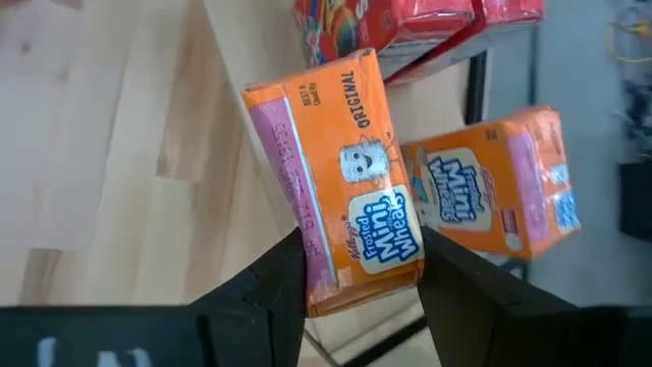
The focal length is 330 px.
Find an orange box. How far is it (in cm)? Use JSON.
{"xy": [492, 194], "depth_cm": 17.3}
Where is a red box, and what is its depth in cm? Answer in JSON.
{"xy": [401, 27], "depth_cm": 14.3}
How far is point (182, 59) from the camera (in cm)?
34.4
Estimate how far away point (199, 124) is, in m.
0.348
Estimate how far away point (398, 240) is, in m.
0.090
